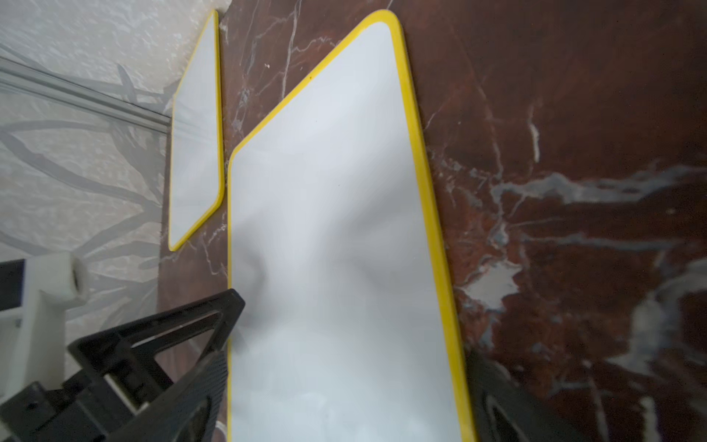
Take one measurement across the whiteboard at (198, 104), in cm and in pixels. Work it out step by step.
True span: about 29.8 cm
Endpoints: (195, 230), (201, 34)
Apparent span = sqrt((201 - 195)^2 + (230 - 34)^2) = 196 px
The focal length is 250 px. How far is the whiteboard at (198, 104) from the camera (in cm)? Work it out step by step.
Distance from the camera = focal length * true span / apparent span = 250 * 29.8 / 196 = 38.0 cm
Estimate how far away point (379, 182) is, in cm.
13.4
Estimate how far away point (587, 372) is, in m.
0.077
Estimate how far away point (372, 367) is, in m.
0.128
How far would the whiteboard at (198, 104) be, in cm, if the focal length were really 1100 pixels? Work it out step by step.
Distance from the camera = focal length * true span / apparent span = 1100 * 29.8 / 196 = 167.2 cm
